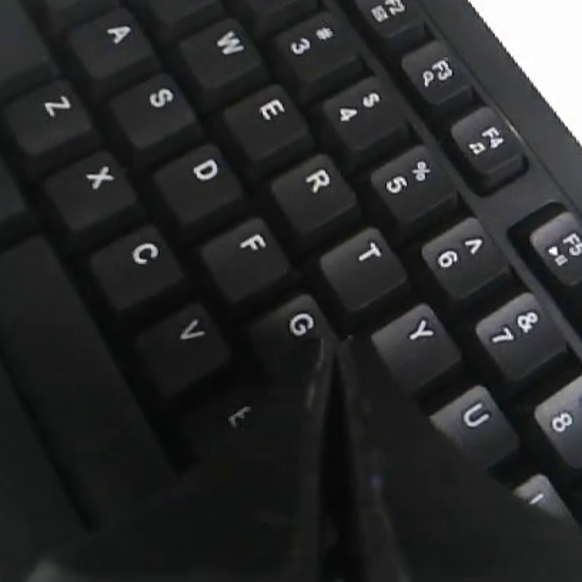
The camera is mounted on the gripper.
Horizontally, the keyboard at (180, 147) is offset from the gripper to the left.
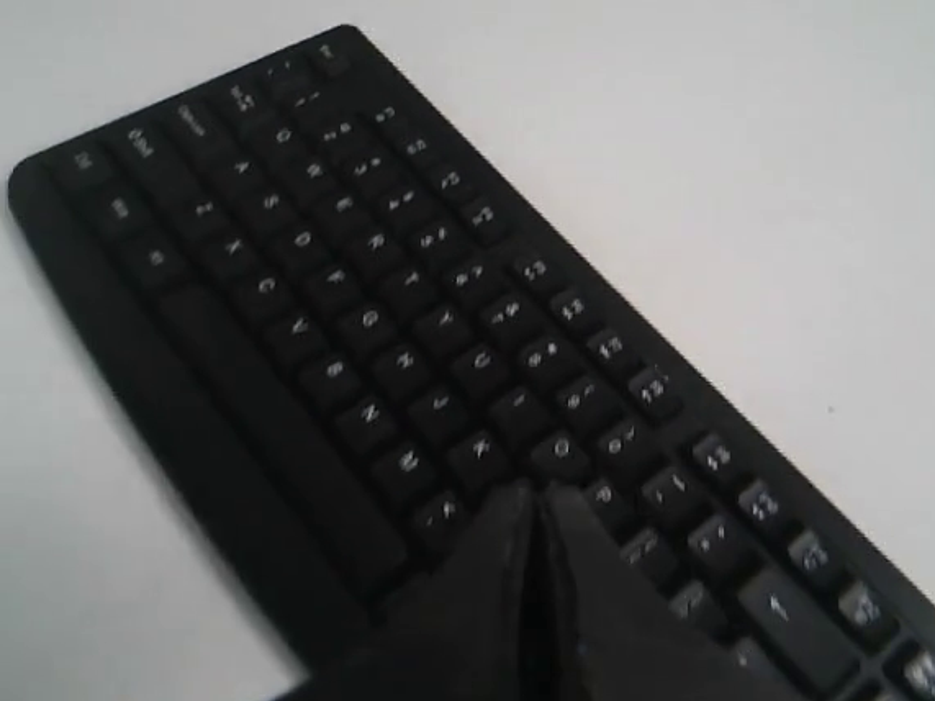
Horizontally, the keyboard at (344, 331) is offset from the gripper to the left.
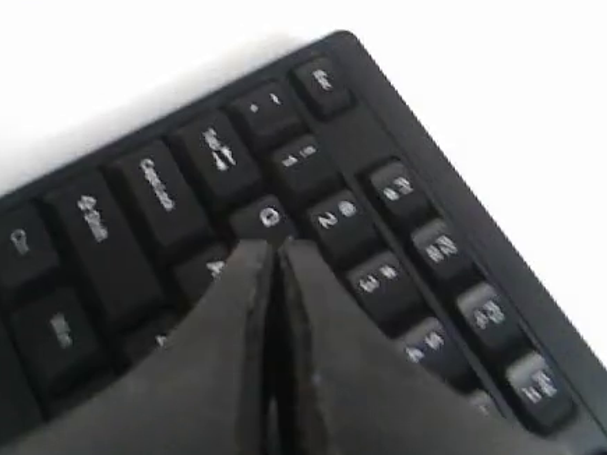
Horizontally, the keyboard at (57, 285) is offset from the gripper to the left.
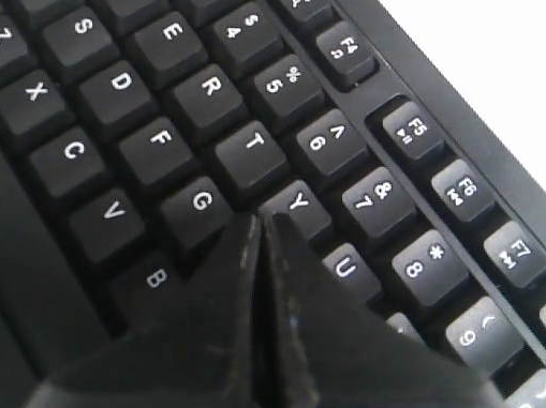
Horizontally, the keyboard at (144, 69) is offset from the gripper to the left.
